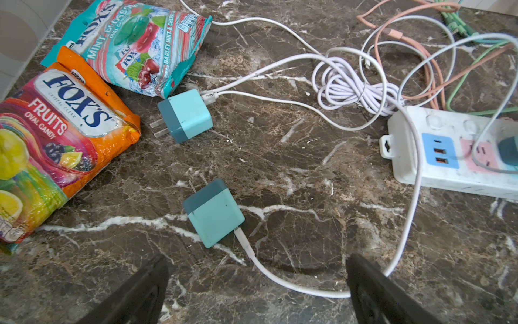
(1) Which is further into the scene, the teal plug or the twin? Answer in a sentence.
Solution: The twin is the farther one.
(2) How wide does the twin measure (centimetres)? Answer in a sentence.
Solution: I'd put it at 4.4 cm.
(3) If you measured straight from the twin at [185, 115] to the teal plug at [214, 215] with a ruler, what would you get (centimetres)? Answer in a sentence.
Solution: It comes to 10.0 cm.
